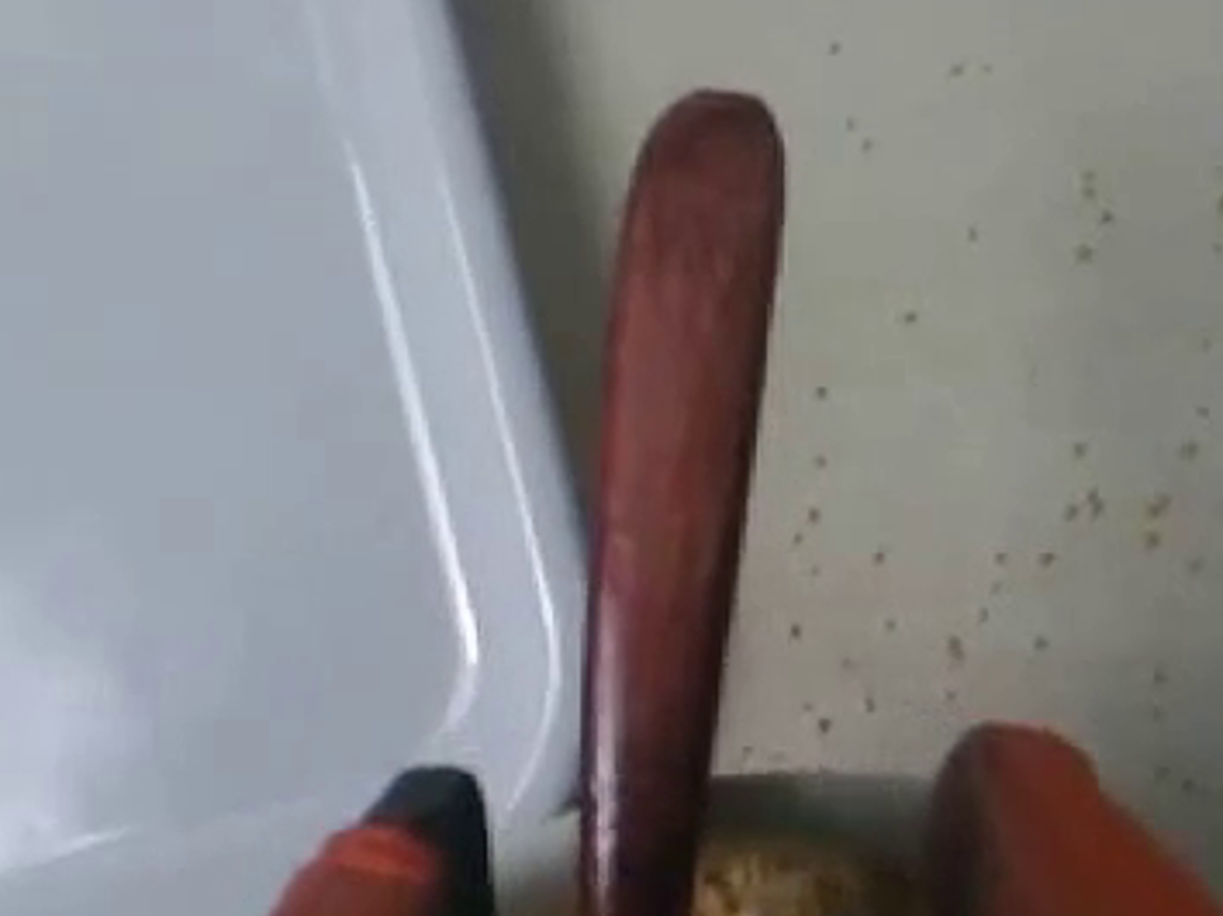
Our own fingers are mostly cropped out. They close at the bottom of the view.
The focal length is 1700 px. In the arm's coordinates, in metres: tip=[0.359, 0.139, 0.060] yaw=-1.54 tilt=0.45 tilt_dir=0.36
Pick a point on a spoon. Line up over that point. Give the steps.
Spoon: pixel (630, 776)
Going straight down, the gripper lands at: (780, 819)
Offset right in the image ≈ -0.006 m
Offset up in the image ≈ 0.010 m
Image right, in the arm's axes = (cos(yaw), sin(yaw)) = (cos(-1.54), sin(-1.54)) = (0.031, -1.000)
Image up, in the arm's axes = (-sin(yaw), cos(yaw)) = (1.000, 0.031)
Move = offset right × image right + offset up × image up = -0.006 × (0.031, -1.000) + 0.010 × (1.000, 0.031) = (0.010, 0.006) m
Target = tip + move = (0.359, 0.139) + (0.010, 0.006) = (0.369, 0.145) m
Distance to move = √(0.010² + 0.006²) = 0.012 m
Already lined up (within 0.02 m)? 0.012 < 0.02, so yes
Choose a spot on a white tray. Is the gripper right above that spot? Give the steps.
White tray: pixel (84, 496)
Going straight down, the gripper lands at: (780, 819)
Offset right in the image ≈ -0.093 m
Offset up in the image ≈ 0.031 m
Image right, in the arm's axes = (cos(yaw), sin(yaw)) = (cos(-1.54), sin(-1.54)) = (0.031, -1.000)
Image up, in the arm's axes = (-sin(yaw), cos(yaw)) = (1.000, 0.031)
Move = offset right × image right + offset up × image up = -0.093 × (0.031, -1.000) + 0.031 × (1.000, 0.031) = (0.028, 0.094) m
Target = tip + move = (0.359, 0.139) + (0.028, 0.094) = (0.387, 0.233) m
Distance to move = √(0.028² + 0.094²) = 0.098 m
Lined up (within 0.02 m)? 0.098 ≥ 0.02, so no
